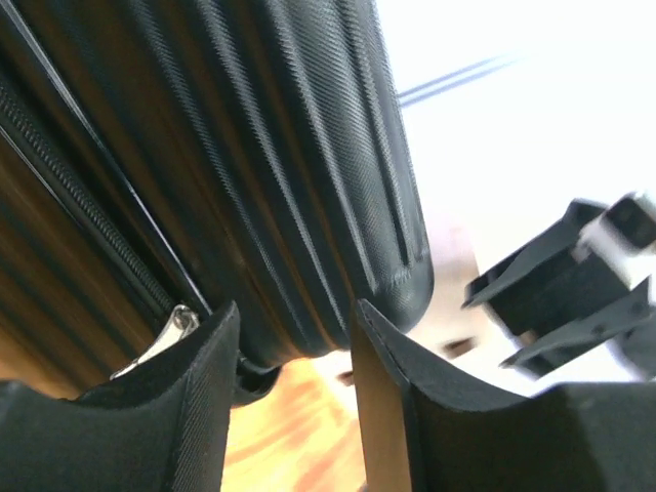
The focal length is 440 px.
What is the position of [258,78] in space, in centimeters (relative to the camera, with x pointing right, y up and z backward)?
(-2.1, 5.1, -13.3)

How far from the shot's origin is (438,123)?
0.932 m

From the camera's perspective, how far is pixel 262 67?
131mm

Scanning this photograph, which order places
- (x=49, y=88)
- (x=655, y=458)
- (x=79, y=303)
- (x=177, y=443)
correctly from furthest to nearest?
(x=79, y=303) > (x=49, y=88) > (x=177, y=443) > (x=655, y=458)

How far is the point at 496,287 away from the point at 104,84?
1.110 ft

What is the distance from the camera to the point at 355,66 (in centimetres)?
14.0

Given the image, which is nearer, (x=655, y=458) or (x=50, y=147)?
(x=655, y=458)

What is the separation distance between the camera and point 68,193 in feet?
0.494

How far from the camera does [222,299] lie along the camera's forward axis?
7.66 inches

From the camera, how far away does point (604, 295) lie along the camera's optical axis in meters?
0.369

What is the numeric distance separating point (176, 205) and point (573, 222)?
34.1 centimetres

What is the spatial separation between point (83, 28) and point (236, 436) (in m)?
0.332

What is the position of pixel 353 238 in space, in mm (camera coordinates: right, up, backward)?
(9, 3, -173)

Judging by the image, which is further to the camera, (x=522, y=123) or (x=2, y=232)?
(x=522, y=123)

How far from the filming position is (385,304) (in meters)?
0.193

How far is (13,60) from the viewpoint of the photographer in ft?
0.410

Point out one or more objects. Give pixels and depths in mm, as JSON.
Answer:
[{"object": "luggage", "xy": [269, 154], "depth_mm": 150}]
